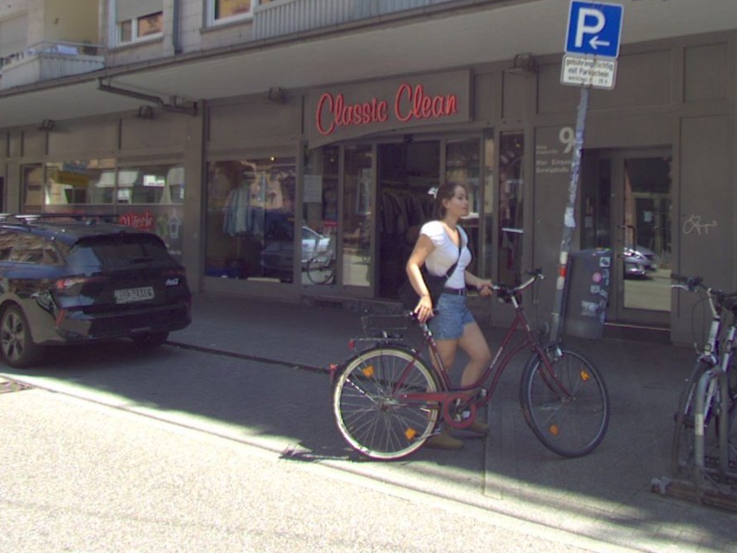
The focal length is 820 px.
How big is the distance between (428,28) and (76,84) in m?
7.03

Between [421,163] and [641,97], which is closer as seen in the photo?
[641,97]

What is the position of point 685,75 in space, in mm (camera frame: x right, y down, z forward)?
(3507, -2164, 8943)

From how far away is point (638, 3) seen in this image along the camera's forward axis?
612 centimetres

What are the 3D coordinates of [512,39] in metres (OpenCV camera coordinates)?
(1.68, -2.69, 9.39)

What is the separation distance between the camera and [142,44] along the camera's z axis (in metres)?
15.0

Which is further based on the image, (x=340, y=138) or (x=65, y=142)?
(x=65, y=142)

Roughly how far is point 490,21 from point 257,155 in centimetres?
570

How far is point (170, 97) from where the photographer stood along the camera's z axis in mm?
14043

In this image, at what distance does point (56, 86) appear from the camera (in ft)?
44.9

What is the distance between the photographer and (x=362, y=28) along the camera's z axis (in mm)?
9453

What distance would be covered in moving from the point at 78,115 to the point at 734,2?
1275cm

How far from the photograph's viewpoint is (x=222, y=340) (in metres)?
9.95

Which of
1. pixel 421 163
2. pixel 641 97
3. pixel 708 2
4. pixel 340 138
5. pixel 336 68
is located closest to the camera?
pixel 708 2

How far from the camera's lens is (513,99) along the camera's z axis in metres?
10.3

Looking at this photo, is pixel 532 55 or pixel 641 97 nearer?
pixel 641 97

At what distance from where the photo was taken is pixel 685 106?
29.3ft

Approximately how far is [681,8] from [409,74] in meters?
4.17

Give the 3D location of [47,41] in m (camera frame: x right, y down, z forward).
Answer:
(-6.91, -4.91, 17.12)

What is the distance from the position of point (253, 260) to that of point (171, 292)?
667cm

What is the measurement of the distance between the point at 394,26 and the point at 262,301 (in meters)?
5.71

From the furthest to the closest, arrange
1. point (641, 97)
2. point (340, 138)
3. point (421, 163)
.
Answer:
point (421, 163), point (340, 138), point (641, 97)

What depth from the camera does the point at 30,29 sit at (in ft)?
57.5
